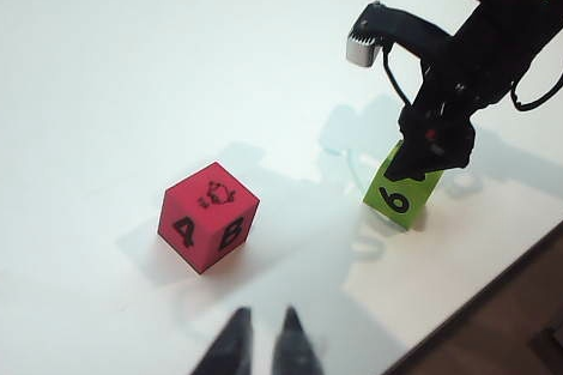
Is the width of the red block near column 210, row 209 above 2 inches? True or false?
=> true
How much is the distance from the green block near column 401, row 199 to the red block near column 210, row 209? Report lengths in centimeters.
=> approx 18.0 centimeters
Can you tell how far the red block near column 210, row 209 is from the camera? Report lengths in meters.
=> I'd say 0.396 meters.
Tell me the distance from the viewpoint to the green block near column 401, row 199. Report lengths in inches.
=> 19.3 inches or so.
